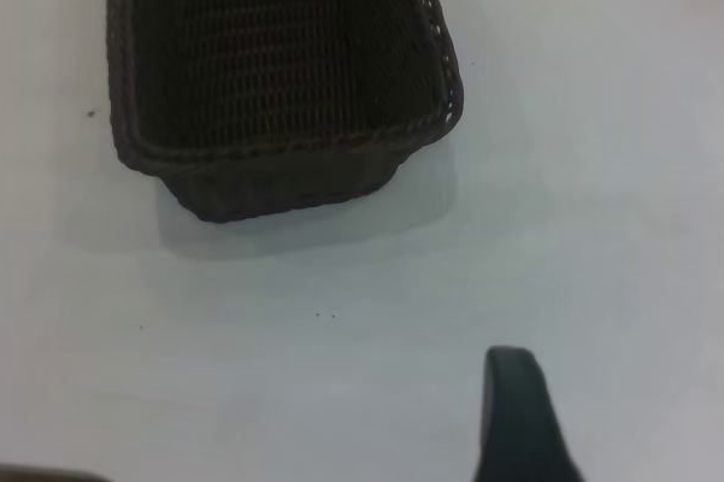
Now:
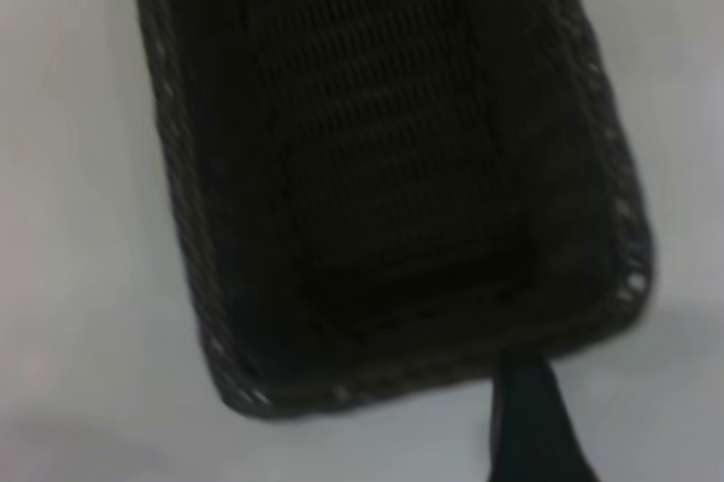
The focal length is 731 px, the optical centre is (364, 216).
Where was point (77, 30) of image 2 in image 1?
out of view
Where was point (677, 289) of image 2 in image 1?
[490, 198]
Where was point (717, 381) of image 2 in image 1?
[518, 259]
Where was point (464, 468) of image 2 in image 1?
[315, 317]
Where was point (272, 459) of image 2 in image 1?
[144, 308]
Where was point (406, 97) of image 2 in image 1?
[296, 58]
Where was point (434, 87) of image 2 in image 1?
[318, 54]
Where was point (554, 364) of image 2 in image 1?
[396, 243]
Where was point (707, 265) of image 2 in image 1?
[512, 183]
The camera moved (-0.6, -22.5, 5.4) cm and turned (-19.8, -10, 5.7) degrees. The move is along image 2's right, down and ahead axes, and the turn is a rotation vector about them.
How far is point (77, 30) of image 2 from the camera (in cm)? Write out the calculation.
Same point in image 1: out of view, so can't triangulate
Depth by eye ≈ 46.7 cm
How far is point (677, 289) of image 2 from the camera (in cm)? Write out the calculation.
Same point in image 1: (490, 198)
Lens distortion: small
Corrected for the turn = (490, 198) rotated by (19.8, 10, -5.7) degrees = (627, -97)
Shift in y = -97 − 289 = -386 px
Pixels from centre = -97 − 216 = -313 px
Depth = (focal length × move down − pixels from centre × move ahead) / shift = (731 × (-22.5) − (-313) × 5.4) / (-386) = (-16447.5 − (-1690.2)) / (-386) = -14757.3 / (-386) = 38.2 cm
